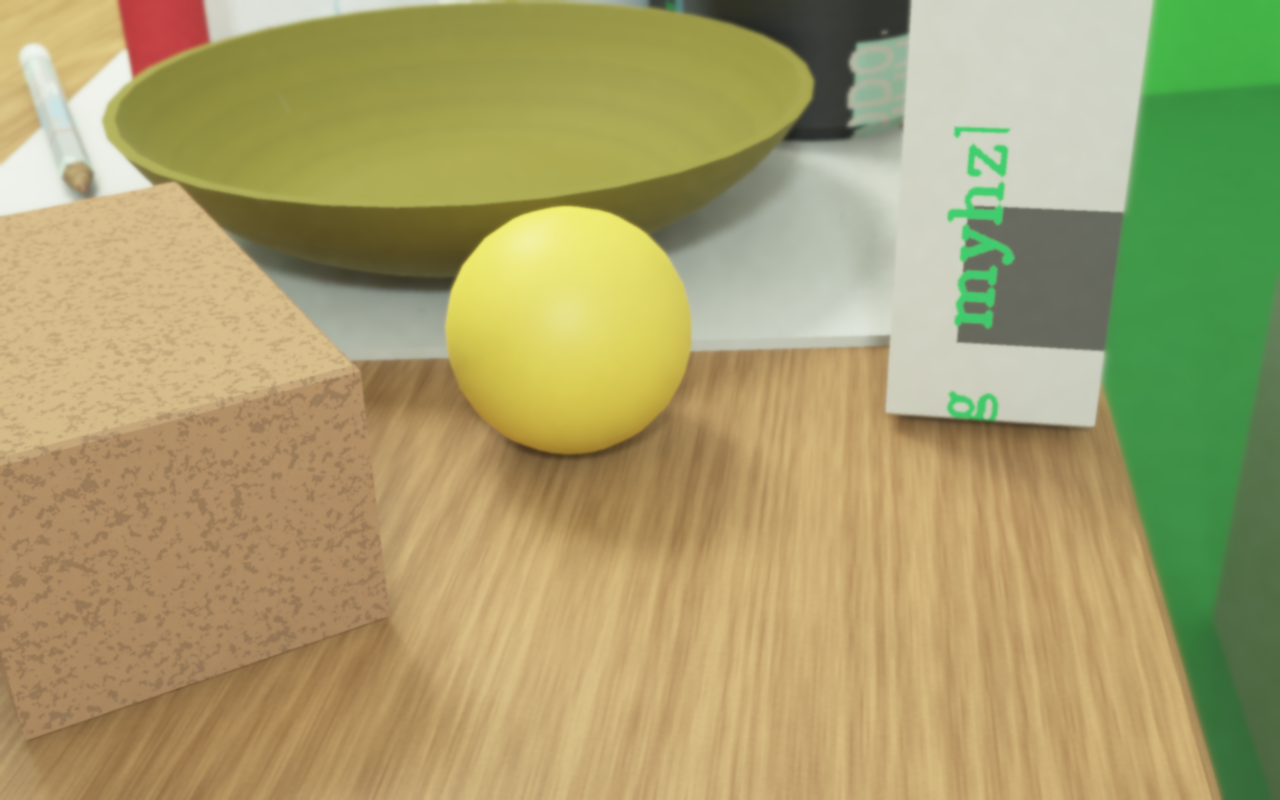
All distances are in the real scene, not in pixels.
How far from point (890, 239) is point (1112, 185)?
0.107 metres

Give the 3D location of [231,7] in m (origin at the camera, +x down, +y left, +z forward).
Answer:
(-0.130, 0.135, 0.500)

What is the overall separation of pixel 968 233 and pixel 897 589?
6.6 cm

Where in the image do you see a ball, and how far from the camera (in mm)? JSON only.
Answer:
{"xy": [568, 330], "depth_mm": 251}

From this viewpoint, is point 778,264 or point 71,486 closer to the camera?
point 71,486

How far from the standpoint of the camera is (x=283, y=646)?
226 mm

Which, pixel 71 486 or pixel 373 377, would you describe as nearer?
pixel 71 486

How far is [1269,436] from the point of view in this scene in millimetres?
1321

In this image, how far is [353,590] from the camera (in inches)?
9.00

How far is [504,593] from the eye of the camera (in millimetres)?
240

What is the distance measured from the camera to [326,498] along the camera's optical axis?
220 millimetres

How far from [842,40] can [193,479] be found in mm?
254

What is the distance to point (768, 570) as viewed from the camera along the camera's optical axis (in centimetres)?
24.4

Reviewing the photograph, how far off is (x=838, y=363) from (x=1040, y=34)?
8.5cm

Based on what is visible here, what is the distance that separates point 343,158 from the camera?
1.331 feet

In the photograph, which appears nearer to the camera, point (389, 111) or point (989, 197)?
point (989, 197)

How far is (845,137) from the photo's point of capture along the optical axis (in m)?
0.425

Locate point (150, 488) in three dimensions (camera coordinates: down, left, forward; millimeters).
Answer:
(12, 66, 204)
